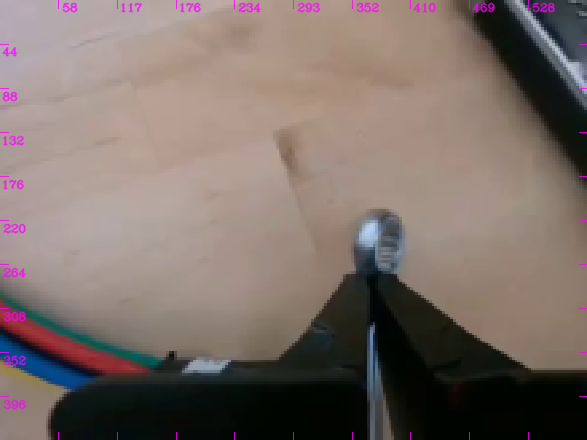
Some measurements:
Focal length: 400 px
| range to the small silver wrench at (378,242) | 113 millimetres |
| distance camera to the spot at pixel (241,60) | 124 millimetres |
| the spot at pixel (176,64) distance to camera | 124 millimetres |
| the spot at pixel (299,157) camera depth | 120 millimetres |
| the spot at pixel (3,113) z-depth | 123 millimetres |
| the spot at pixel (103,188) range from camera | 120 millimetres |
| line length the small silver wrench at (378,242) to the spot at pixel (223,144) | 54 millimetres |
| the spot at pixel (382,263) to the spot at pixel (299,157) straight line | 40 millimetres |
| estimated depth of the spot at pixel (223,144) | 121 millimetres |
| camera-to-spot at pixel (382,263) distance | 112 millimetres |
